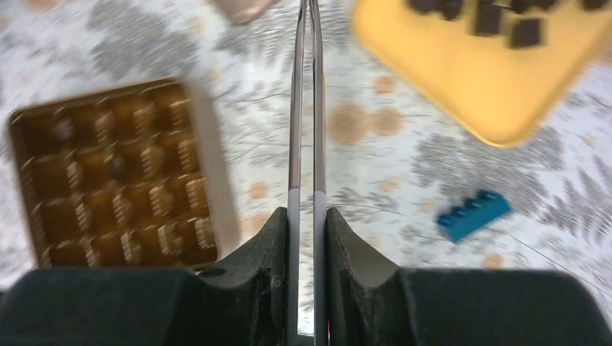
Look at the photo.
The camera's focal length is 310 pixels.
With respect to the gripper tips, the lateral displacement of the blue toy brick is one hundred sixty-seven millimetres right.
